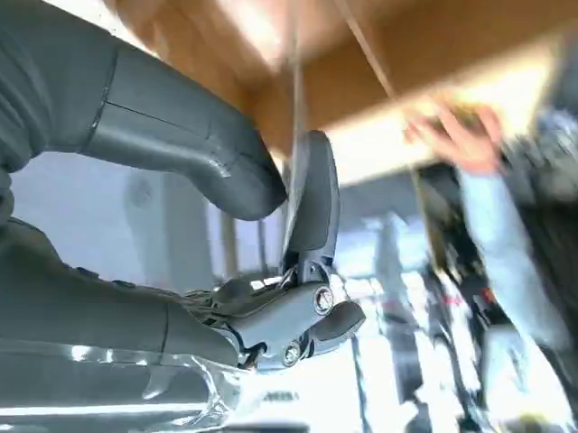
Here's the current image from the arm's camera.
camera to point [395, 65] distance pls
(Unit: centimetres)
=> 22 centimetres
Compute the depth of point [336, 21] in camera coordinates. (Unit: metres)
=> 0.23 metres
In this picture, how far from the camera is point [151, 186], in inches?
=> 48 inches
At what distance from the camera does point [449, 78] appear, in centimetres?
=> 20 centimetres
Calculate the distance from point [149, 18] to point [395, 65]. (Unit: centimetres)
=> 13 centimetres
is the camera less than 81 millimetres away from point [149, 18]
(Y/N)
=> N
